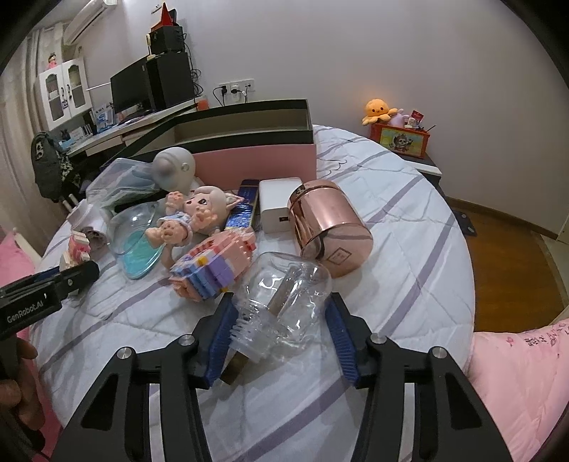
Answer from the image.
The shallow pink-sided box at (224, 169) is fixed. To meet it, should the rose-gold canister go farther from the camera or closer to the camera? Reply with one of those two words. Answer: farther
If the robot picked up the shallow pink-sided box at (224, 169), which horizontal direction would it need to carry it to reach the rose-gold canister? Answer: right
